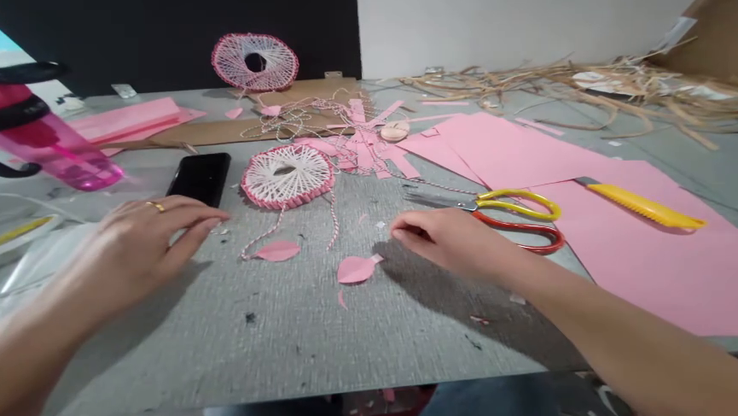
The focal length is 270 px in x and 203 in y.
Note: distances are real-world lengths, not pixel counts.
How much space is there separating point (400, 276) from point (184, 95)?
0.818 meters

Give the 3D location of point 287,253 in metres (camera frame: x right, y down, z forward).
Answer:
(-0.098, 0.071, 0.340)

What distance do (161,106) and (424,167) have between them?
0.696 metres

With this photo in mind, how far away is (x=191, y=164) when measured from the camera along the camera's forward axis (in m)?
0.429

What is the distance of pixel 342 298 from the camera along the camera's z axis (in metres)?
0.300

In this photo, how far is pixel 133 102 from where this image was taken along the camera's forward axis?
69.5 cm

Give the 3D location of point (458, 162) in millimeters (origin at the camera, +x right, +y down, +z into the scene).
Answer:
(151, -102, 443)

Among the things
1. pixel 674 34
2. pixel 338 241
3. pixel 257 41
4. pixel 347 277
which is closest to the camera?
pixel 347 277

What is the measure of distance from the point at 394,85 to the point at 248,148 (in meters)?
0.457

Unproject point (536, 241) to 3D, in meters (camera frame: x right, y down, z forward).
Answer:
(0.203, 0.051, 0.338)

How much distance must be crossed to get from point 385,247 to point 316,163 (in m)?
0.210

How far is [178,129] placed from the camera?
0.547 meters

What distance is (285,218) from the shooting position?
37.4 cm

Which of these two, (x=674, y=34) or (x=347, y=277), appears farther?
(x=674, y=34)

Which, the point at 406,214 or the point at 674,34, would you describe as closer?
the point at 406,214

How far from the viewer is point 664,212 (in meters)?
0.358

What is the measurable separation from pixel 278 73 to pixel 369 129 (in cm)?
34.9

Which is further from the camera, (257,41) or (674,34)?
(674,34)

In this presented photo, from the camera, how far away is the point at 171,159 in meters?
0.482

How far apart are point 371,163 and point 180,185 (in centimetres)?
30.1

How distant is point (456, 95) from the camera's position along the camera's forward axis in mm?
625

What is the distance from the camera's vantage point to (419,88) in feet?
2.178

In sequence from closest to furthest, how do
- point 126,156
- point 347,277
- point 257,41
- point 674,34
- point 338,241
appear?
point 347,277 → point 338,241 → point 126,156 → point 257,41 → point 674,34
